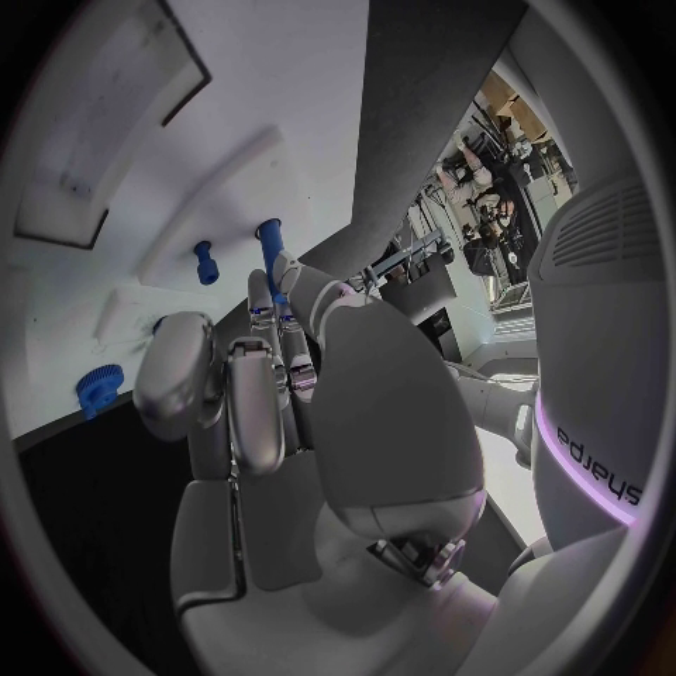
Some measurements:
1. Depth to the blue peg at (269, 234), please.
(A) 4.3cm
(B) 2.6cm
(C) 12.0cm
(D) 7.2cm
C
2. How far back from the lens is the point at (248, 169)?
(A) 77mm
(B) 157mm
A
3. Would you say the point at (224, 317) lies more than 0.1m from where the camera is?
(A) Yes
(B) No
A
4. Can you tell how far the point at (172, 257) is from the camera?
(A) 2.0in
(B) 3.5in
B
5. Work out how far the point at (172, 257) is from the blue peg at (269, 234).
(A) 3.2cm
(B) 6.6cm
B
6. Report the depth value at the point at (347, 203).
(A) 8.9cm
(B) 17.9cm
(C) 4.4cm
B
